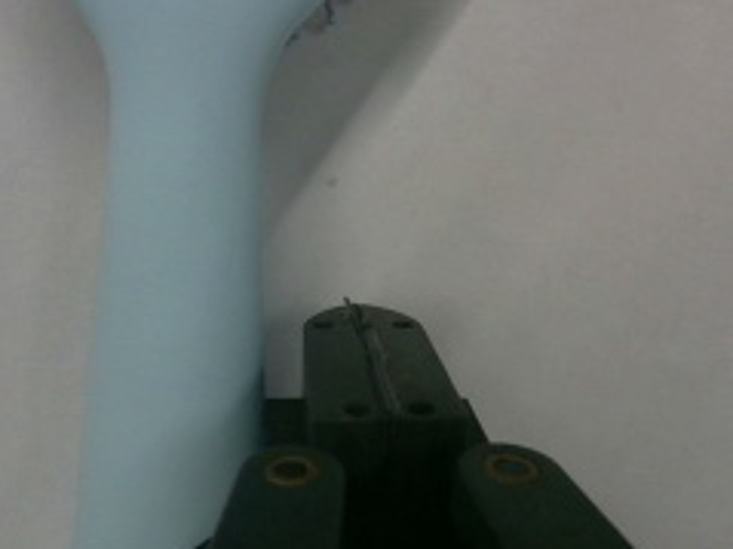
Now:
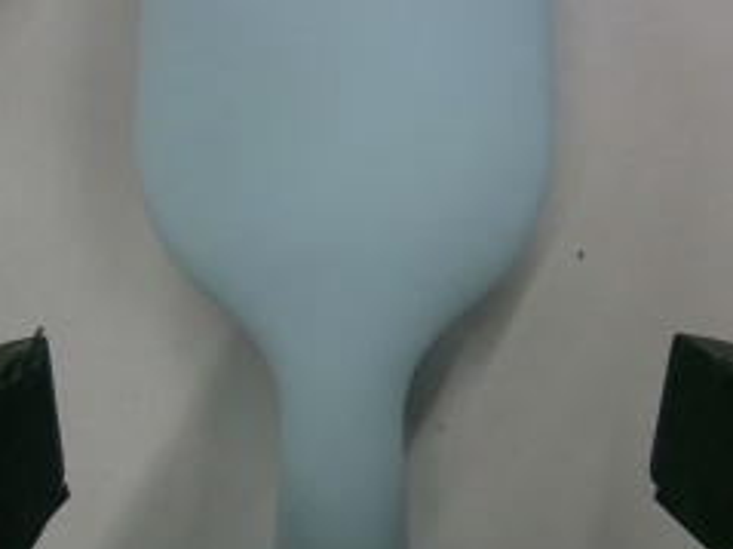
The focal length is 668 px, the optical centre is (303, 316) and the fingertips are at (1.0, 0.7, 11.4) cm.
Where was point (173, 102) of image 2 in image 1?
out of view
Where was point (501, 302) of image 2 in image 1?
[415, 38]
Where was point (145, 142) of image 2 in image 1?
out of view
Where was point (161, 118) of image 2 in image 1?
out of view
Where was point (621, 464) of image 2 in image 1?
[541, 238]
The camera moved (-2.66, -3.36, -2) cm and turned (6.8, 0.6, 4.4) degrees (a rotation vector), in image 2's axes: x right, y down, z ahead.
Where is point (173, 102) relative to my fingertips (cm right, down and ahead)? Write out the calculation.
In image 1: out of view, so can't triangulate
Depth by eye ≈ 10.4 cm
Right of the camera = (x − centre x) × depth ÷ focal length = (173 − 303) × 10.4 ÷ 668 = -2.0 cm
Down from the camera = (y − centre y) × depth ÷ focal length = (102 − 316) × 10.4 ÷ 668 = -3.3 cm
Offset = (right, down, depth) − fingertips = (-2.0, -3.3, 10.4) − (1.0, 0.7, 11.4) = (-3.0, -4.0, -1.0) cm
If I closed now, would that point be between the fingertips? no
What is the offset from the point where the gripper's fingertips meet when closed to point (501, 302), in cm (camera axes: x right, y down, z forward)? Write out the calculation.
In image 1: (415, 38)
Lens distortion: small
Without the rotation = (415, 38) rotated by (-6.8, -0.6, -4.4) degrees = (386, 120)
Disparity in y = 120 − 302 = -182 px
Pixels from centre = 120 − 316 = -196 px
Depth = (focal length × move down − pixels from centre × move ahead) ÷ disparity = (668 × (-3.36) − (-196) × (-2)) ÷ (-182) = (-2244.48 − 392) ÷ (-182) = -2636.48 ÷ (-182) = 14.5 cm
Right of the camera = (x − centre x) × depth ÷ focal length = (501 − 303) × 14.5 ÷ 668 = 4.3 cm
Down from the camera = (y − centre y) × depth ÷ focal length = (302 − 316) × 14.5 ÷ 668 = -0.3 cm
Offset = (right, down, depth) − fingertips = (4.3, -0.3, 14.5) − (1.0, 0.7, 11.4) = (3.3, -1.0, 3.1) cm
If I closed now, would that point be between the fingertips? no
